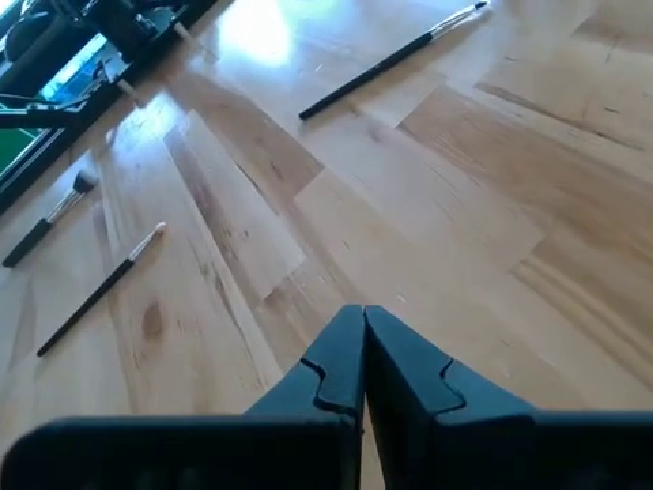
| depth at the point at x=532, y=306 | 6 in |
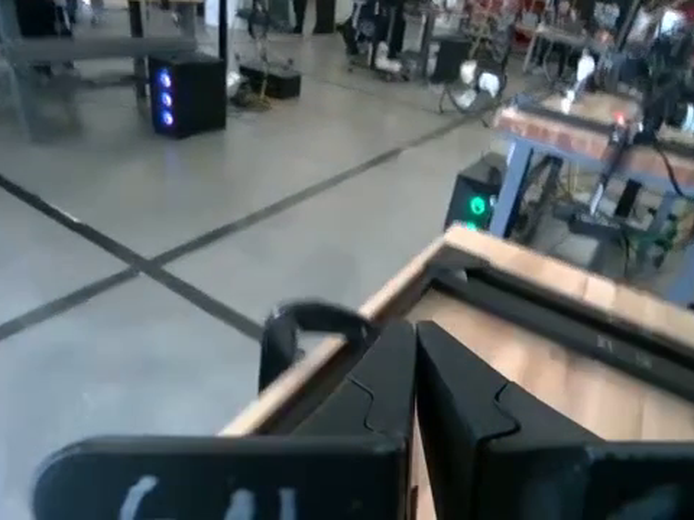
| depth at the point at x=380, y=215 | 93 in |
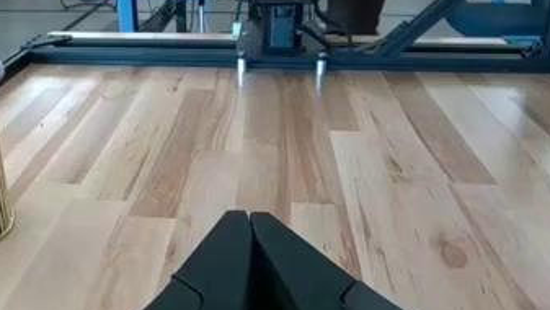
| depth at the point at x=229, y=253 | 3 in |
